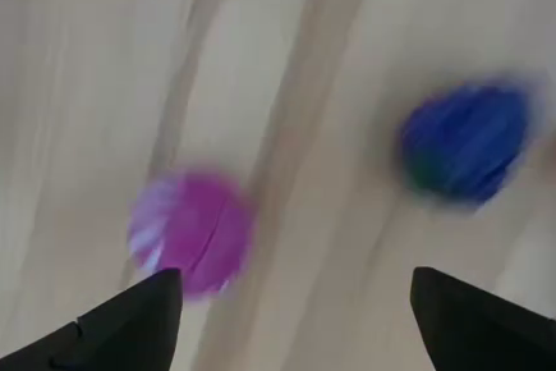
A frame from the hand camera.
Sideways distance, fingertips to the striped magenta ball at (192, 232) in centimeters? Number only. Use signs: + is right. -4
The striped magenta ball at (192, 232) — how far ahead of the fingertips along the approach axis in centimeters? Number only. 5
